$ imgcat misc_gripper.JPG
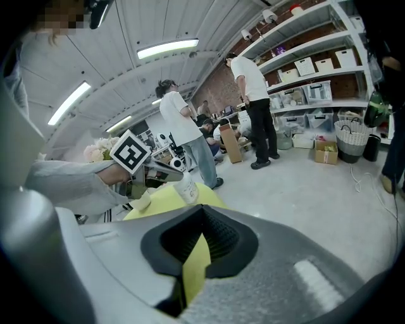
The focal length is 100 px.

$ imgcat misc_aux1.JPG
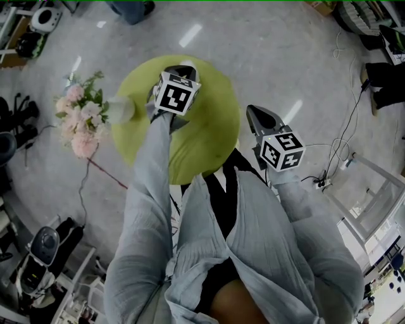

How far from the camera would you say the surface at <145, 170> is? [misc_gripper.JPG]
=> 0.7 ft
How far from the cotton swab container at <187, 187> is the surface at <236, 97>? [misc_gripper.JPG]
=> 10.5 ft
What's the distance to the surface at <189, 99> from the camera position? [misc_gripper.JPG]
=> 16.4 ft
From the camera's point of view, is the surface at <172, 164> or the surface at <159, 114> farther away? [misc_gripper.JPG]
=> the surface at <159, 114>
